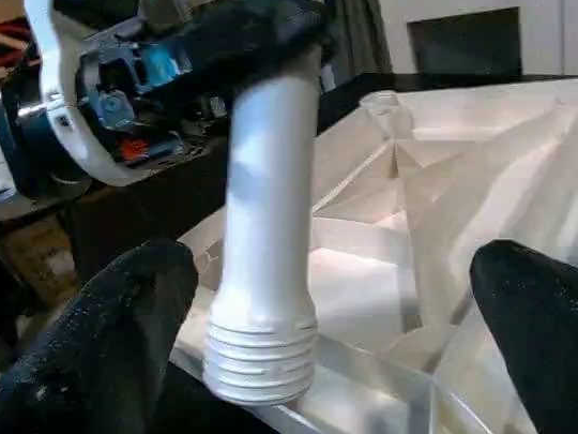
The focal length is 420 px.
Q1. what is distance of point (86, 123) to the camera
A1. That's 18.2 centimetres.

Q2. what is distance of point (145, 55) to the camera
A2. Estimated at 16.7 centimetres.

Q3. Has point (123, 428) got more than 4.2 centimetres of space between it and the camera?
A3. Yes

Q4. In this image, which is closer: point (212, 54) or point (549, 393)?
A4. Point (549, 393) sits closer.

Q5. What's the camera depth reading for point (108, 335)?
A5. It's 6.6 centimetres away.

